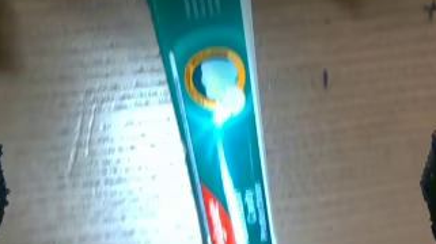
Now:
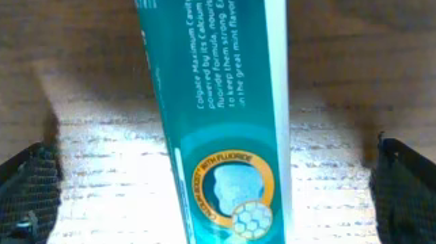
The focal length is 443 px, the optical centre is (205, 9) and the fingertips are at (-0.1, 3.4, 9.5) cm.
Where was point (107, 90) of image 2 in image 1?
[108, 20]
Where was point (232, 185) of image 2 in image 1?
[215, 75]
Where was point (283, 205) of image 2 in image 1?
[252, 88]
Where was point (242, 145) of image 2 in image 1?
[221, 43]
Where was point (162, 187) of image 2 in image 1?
[155, 97]
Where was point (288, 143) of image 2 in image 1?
[253, 41]
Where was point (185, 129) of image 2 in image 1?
[176, 35]
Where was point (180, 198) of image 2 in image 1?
[173, 94]
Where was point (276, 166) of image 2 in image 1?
[246, 58]
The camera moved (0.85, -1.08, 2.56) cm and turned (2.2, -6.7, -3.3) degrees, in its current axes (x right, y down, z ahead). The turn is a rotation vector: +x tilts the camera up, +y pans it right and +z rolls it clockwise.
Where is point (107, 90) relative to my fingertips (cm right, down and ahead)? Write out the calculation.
In image 1: (108, 20)
Lens distortion: small
Without the rotation = (108, 20) rotated by (-2.2, 6.7, 3.3) degrees = (160, 33)
Disparity in y = 33 - 90 = -57 px
Pixels from centre = 33 - 9 = 24 px
Depth = (focal length * move down - pixels from centre * move ahead) / disparity = (443 * (-1.08) - 24 * 2.56) / (-57) = (-478.44 - 61.44) / (-57) = -539.88 / (-57) = 9.5 cm
Right of the camera = (x - centre x) * depth / focal length = (107 - 205) * 9.5 / 443 = -2.1 cm
Down from the camera = (y - centre y) * depth / focal length = (90 - 9) * 9.5 / 443 = 1.7 cm
Offset = (right, down, depth) - fingertips = (-2.1, 1.7, 9.5) - (-0.1, 3.4, 9.5) = (-2.0, -1.7, 0.0) cm
Between the fingers? maybe
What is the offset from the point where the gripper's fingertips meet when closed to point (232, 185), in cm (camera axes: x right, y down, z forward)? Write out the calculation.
In image 1: (215, 75)
Lens distortion: small
Without the rotation = (215, 75) rotated by (-2.2, 6.7, 3.3) degrees = (263, 95)
Disparity in y = 95 - 185 = -90 px
Pixels from centre = 95 - 9 = 86 px
Depth = (focal length * move down - pixels from centre * move ahead) / disparity = (443 * (-1.08) - 86 * 2.56) / (-90) = (-478.44 - 220.16) / (-90) = -698.6 / (-90) = 7.8 cm
Right of the camera = (x - centre x) * depth / focal length = (232 - 205) * 7.8 / 443 = 0.5 cm
Down from the camera = (y - centre y) * depth / focal length = (185 - 9) * 7.8 / 443 = 3.1 cm
Offset = (right, down, depth) - fingertips = (0.5, 3.1, 7.8) - (-0.1, 3.4, 9.5) = (0.6, -0.3, -1.7) cm
Between the fingers? maybe
